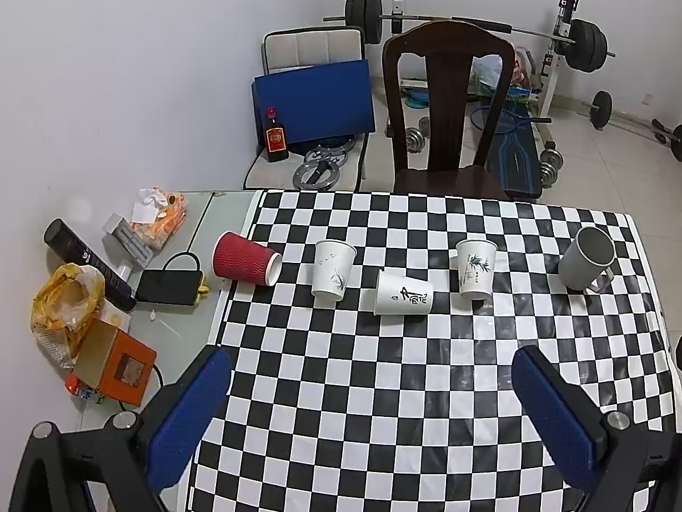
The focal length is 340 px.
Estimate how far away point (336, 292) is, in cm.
52.3
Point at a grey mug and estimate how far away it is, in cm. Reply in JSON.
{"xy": [587, 243], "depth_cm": 52.1}
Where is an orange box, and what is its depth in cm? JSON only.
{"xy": [115, 363], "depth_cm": 40.5}
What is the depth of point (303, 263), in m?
0.605
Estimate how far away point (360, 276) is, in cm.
58.4
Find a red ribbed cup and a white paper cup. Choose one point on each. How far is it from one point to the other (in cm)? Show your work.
Red ribbed cup: at (238, 258), depth ≈ 54.1 cm
White paper cup: at (334, 258), depth ≈ 54.0 cm
Difference in the image plane ≈ 16.2 cm
Depth difference = 54.1 - 54.0 = 0.1 cm
Total distance = sqrt(difference in the image plane^2 + depth difference^2) = sqrt(16.2^2 + 0.1^2) = 16.2 cm
